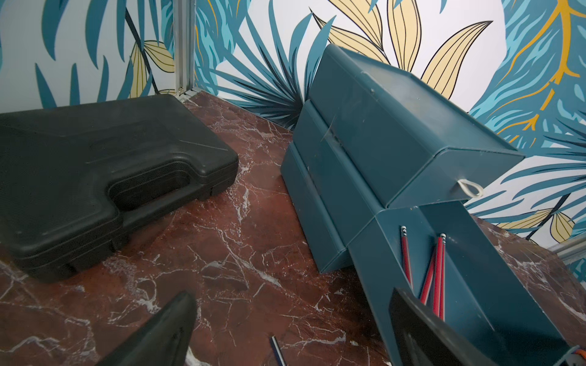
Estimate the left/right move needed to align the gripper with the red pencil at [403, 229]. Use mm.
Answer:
Right by 161 mm.
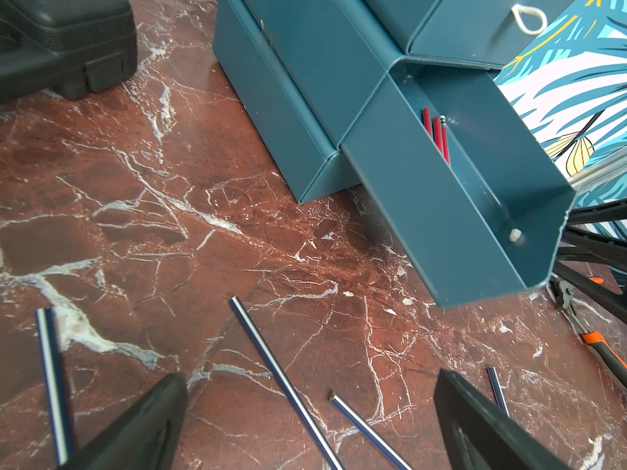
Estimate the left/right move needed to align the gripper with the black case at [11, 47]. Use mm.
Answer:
Left by 201 mm.
